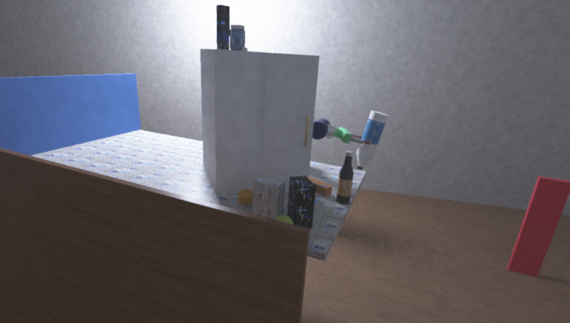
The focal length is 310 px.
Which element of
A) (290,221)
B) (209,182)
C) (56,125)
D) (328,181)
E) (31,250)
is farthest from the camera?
(56,125)

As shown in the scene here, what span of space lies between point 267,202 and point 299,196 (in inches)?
4.65

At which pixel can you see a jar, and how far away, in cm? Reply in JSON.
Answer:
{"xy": [237, 37], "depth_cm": 125.1}

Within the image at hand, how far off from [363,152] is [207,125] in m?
0.80

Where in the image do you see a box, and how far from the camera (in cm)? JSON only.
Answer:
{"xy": [268, 197], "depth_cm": 110.8}

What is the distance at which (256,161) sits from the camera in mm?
1381

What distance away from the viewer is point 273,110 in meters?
1.31

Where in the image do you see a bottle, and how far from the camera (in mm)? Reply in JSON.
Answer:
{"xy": [345, 180], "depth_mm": 1317}

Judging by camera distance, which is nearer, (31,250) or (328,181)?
(31,250)

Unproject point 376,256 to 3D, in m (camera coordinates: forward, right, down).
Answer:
(2.381, 0.695, 0.726)

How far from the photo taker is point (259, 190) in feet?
3.66

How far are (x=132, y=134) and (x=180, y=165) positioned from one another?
783mm

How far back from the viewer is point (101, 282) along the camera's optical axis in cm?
105.1

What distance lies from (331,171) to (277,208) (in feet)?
2.30

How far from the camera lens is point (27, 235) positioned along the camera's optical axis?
1.15 meters

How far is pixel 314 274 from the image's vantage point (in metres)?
2.14

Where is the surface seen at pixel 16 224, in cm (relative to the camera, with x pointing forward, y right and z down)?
(116.0, -99.9, 23.4)

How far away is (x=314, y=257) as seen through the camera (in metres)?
1.02

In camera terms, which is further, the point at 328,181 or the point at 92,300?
the point at 328,181

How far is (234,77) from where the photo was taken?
1232 mm
